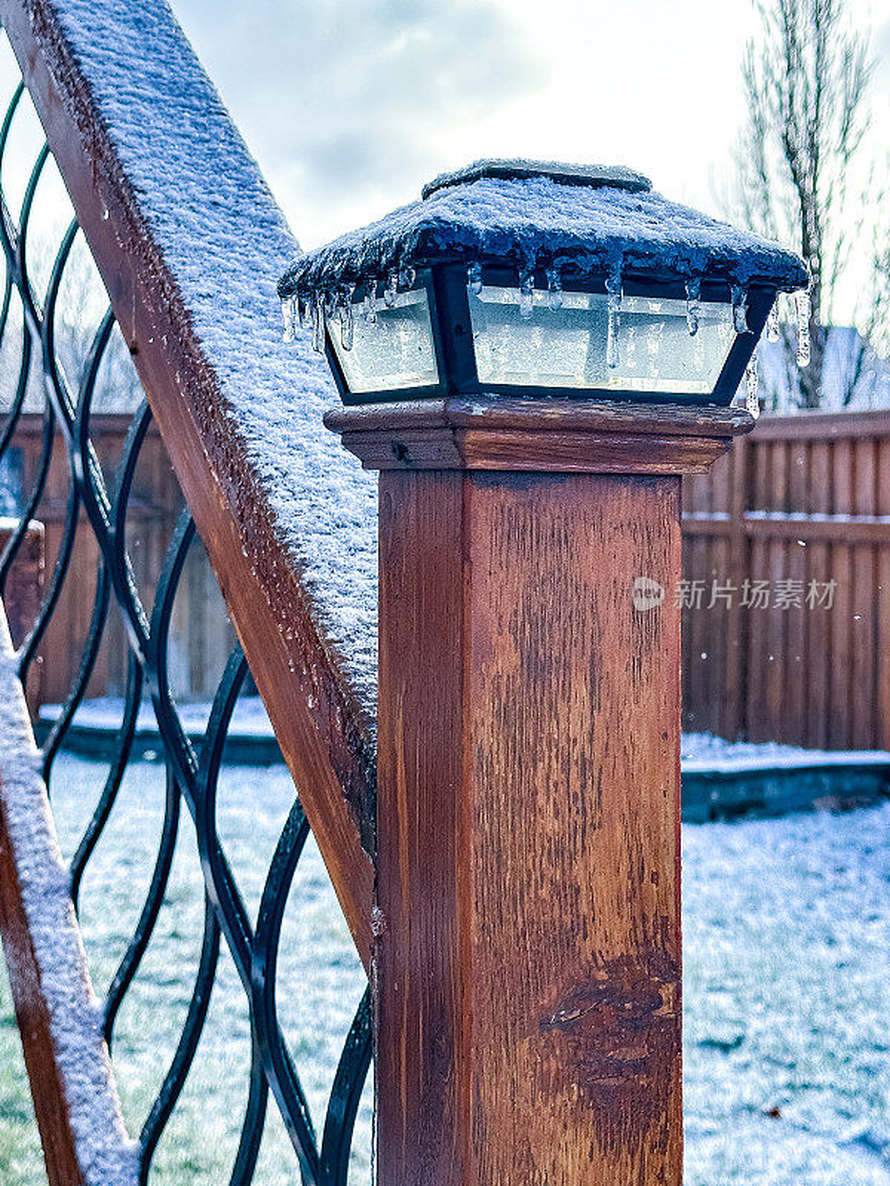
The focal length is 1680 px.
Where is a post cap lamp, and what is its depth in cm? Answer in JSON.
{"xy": [542, 294], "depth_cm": 55.1}
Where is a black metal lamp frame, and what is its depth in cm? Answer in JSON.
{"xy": [463, 350], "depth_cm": 55.5}
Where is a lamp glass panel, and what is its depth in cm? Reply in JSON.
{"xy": [585, 343], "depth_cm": 56.6}
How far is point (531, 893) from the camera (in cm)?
59.0
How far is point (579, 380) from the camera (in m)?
0.57
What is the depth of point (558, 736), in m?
0.59
